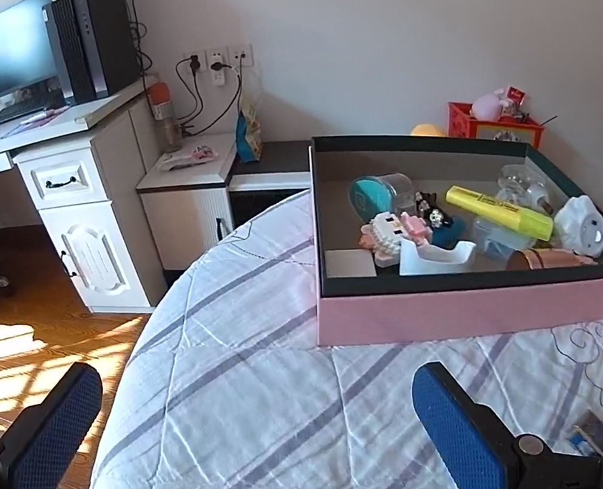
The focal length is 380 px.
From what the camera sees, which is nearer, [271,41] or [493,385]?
[493,385]

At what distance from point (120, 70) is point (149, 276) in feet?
2.365

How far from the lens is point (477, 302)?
22.8 centimetres

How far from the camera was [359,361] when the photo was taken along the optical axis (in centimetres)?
23.7

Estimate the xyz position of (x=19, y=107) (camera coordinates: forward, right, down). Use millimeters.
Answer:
(1134, -1123, -584)

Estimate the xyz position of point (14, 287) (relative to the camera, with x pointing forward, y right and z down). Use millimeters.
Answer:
(1373, -1336, 195)

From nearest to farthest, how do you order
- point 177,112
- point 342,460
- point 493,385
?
1. point 342,460
2. point 493,385
3. point 177,112

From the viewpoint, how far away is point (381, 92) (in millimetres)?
1303

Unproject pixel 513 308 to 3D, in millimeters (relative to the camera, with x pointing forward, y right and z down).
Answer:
(233, 151, 43)

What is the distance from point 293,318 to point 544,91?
159.3 centimetres

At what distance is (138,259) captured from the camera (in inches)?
44.60

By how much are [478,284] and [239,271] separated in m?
0.189

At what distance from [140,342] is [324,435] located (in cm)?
15.5

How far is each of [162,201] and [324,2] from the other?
2.930 feet

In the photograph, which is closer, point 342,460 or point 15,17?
point 342,460

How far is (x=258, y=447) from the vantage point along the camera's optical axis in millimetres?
186

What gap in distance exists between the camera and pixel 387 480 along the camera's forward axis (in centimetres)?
16.8

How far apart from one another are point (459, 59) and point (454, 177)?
3.554 feet

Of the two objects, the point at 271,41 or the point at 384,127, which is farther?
the point at 384,127

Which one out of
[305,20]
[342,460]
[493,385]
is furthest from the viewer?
[305,20]

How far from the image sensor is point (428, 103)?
1322 mm

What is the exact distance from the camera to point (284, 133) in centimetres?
140.9

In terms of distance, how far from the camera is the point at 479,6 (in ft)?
3.539
